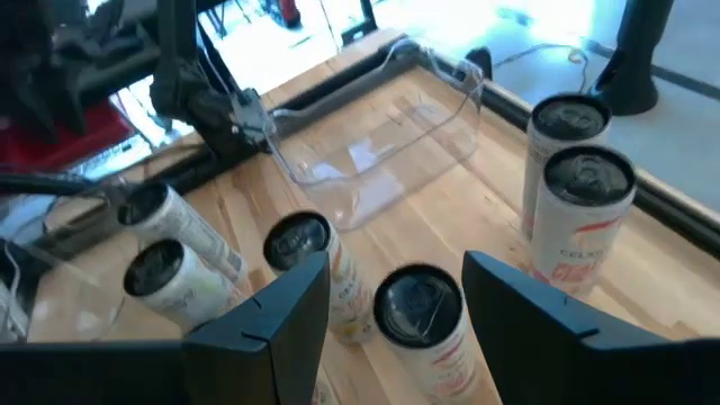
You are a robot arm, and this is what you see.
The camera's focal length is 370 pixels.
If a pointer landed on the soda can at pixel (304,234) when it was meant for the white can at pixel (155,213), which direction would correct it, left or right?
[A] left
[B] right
A
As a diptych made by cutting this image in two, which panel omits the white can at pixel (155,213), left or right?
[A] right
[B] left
A
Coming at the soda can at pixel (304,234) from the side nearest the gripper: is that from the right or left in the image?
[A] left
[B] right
B
